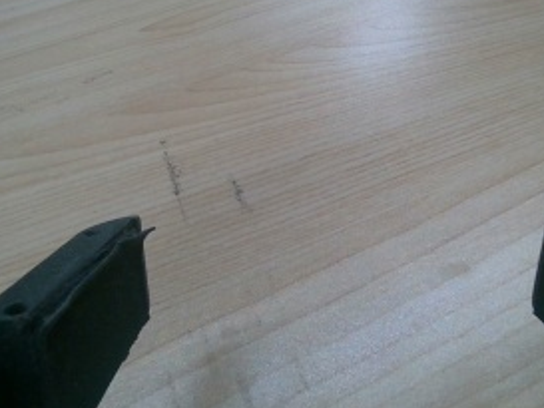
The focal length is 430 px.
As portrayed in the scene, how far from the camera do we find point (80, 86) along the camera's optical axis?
0.204 meters

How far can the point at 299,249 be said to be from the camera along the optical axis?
146mm

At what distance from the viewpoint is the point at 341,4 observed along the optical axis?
0.222 metres

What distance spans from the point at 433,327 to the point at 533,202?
0.201ft

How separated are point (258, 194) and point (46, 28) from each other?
161mm

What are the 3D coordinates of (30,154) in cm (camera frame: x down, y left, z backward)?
(-2.1, 9.9, -18.3)

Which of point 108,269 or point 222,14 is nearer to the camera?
point 108,269

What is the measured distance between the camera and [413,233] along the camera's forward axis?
0.145 metres

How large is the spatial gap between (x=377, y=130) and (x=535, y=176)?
0.060 m

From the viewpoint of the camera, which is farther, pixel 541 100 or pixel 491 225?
pixel 541 100

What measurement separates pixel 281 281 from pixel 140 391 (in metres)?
0.052

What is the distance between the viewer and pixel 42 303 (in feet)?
0.206

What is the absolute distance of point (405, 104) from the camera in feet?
0.588

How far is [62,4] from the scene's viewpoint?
0.245m

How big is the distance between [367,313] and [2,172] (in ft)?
0.502

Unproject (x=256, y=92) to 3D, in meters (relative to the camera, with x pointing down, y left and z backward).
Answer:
(-0.049, 0.007, -0.191)

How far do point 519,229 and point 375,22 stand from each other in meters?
0.124

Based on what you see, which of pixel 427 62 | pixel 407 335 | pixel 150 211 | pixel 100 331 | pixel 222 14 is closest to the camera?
pixel 100 331

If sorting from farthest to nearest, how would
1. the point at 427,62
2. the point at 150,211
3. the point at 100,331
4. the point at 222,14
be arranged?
the point at 222,14, the point at 427,62, the point at 150,211, the point at 100,331

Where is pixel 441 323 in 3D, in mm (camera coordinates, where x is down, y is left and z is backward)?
(36, -51, -128)

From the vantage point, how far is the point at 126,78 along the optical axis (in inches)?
8.04

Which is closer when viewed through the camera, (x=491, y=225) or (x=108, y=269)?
(x=108, y=269)

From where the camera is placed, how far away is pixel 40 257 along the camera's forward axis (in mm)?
155
